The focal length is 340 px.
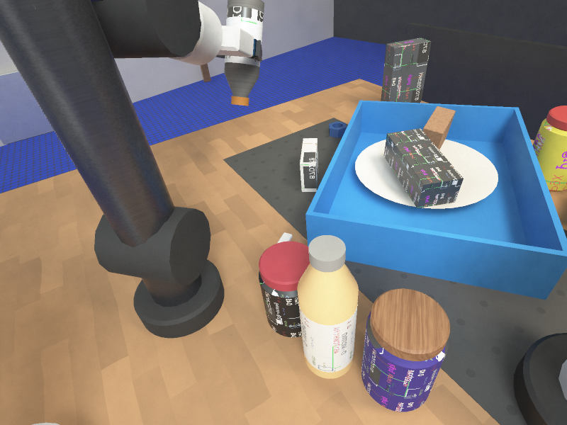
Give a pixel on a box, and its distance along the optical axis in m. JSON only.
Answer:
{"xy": [422, 168], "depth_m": 0.520}

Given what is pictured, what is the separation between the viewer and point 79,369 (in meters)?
0.397

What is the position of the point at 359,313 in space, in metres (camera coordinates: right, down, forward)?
(0.094, 0.125, 0.420)

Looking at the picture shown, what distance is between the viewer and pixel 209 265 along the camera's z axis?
1.501ft

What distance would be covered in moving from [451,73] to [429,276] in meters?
0.805

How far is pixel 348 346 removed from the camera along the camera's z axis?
1.089 ft

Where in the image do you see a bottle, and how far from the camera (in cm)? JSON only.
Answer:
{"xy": [244, 66], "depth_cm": 53.6}

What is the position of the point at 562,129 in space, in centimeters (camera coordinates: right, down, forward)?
(41.6, -12.4, 50.6)

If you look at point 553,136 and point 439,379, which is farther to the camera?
point 553,136

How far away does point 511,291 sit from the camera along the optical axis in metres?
0.420

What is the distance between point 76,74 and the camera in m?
0.238

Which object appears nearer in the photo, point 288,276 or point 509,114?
point 288,276

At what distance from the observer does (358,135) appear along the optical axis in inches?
29.79

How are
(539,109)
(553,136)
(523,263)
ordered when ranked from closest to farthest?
1. (523,263)
2. (553,136)
3. (539,109)

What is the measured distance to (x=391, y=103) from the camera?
0.714 metres

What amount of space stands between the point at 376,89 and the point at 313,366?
844 mm

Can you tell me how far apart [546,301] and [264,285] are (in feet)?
1.122

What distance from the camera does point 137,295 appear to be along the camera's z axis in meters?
0.430

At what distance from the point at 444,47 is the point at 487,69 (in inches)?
5.89
